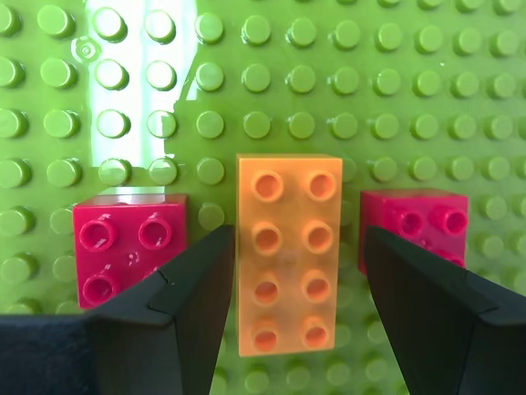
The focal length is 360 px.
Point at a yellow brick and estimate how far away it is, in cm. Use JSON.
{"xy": [289, 254], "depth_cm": 11.3}
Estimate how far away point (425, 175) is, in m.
0.137
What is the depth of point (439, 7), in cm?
13.3
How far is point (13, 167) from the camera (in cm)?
11.7
